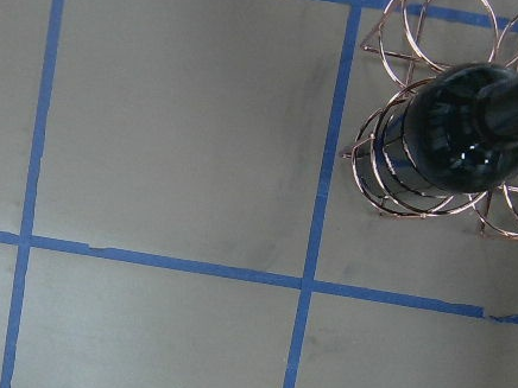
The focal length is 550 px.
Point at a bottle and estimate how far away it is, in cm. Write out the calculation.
Pixel: (459, 138)
Opposite edges: (475, 64), (493, 186)
Size in pixels = sqrt((493 - 475)**2 + (186 - 64)**2) = 123 px
True size ~ 6.6 cm
Depth = focal length * true size / size in pixels = 550 * 6.6 / 123 = 29.5 cm
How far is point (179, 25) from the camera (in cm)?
45.2
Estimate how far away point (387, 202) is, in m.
0.46
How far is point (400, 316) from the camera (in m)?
0.47
